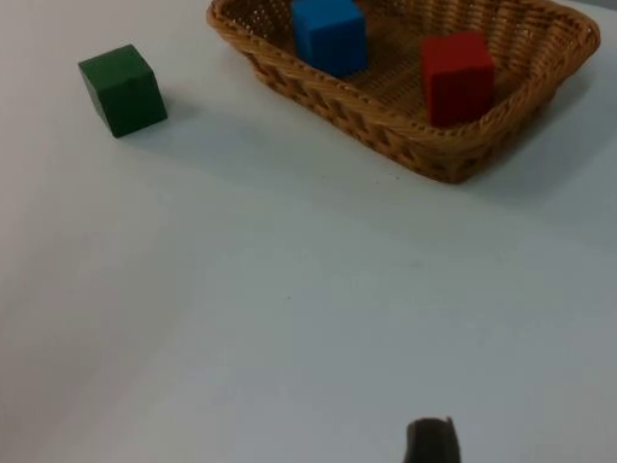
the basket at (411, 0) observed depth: 68.0 cm
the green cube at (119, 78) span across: 5.2 cm
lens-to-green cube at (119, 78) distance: 59.5 cm
